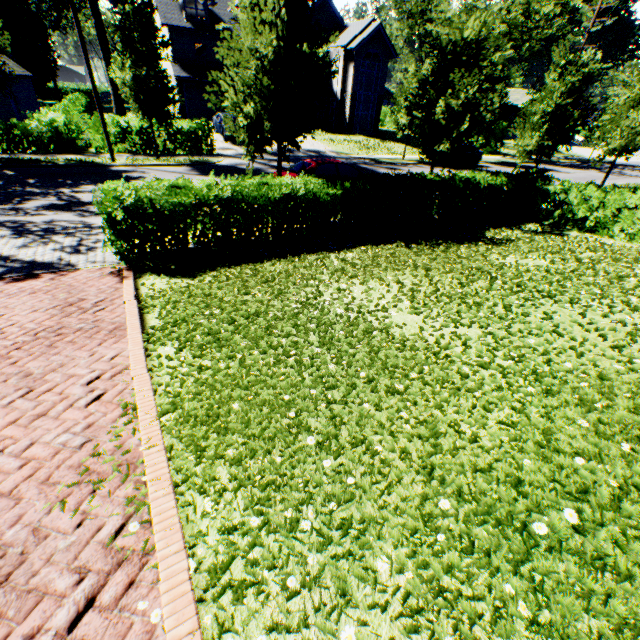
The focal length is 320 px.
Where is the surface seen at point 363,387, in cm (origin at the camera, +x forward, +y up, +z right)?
(395, -83, 54)

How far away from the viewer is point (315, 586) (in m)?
2.15

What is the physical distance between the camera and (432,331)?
17.0 ft

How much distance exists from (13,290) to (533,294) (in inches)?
406

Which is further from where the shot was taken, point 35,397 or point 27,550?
point 35,397

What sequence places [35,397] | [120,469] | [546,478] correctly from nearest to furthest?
1. [546,478]
2. [120,469]
3. [35,397]

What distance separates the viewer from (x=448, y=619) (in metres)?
1.98

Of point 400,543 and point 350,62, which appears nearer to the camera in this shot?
point 400,543

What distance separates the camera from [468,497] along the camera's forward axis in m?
2.65

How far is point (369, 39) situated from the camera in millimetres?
30203

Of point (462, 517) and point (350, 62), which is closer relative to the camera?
point (462, 517)

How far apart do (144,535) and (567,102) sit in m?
21.3

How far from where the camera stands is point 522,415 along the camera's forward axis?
3.40m

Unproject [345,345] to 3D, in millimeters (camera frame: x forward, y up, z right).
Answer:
(4664, -372, 372)

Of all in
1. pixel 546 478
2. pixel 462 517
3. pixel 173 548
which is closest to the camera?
pixel 173 548

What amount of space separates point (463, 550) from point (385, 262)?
261 inches

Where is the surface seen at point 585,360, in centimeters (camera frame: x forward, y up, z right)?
(427, -54, 355)

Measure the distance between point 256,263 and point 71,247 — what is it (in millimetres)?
4828

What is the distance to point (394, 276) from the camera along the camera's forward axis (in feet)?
24.0

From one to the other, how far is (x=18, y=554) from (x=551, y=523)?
3.75 m

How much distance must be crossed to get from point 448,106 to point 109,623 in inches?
603

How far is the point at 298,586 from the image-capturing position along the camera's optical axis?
217 centimetres

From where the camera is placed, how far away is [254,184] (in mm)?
8250
